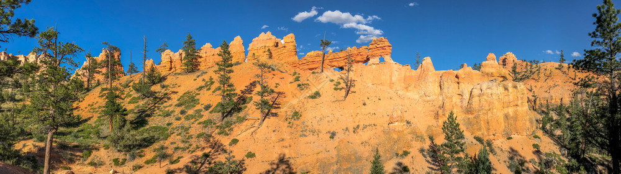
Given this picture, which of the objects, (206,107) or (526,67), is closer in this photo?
(206,107)

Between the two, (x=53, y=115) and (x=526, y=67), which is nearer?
(x=53, y=115)

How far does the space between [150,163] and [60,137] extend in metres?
14.8

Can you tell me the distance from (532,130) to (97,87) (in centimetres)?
9043

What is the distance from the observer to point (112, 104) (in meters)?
37.8

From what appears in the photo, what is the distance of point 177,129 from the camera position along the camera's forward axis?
41.2 m

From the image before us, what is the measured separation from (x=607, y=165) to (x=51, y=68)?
6242 cm

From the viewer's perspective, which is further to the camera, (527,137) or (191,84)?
(191,84)

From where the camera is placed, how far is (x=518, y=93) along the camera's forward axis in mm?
40438

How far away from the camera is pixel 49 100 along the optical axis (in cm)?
1842

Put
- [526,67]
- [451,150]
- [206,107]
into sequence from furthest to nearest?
[526,67] > [206,107] > [451,150]

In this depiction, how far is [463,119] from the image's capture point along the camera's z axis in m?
41.2

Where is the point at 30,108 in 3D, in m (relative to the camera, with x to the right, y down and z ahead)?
(-20.62, 1.58, 18.14)

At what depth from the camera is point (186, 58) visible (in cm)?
6506

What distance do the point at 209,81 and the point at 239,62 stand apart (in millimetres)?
13152

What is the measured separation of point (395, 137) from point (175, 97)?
1765 inches

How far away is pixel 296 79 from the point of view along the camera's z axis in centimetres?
5747

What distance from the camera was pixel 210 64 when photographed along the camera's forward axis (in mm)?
69500

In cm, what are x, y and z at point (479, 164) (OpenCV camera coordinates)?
(2234, 1029, 3256)

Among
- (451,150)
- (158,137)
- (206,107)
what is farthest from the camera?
(206,107)

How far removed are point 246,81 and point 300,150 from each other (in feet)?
81.8

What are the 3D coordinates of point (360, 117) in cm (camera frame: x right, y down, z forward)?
(879, 530, 4338)

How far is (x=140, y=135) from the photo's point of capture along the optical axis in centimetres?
3825
